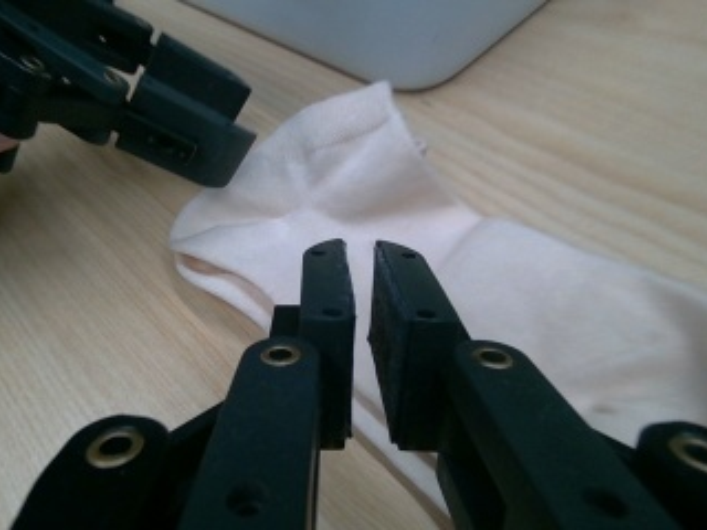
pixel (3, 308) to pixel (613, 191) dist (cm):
23
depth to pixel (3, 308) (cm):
17
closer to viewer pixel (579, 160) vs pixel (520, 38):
pixel (579, 160)
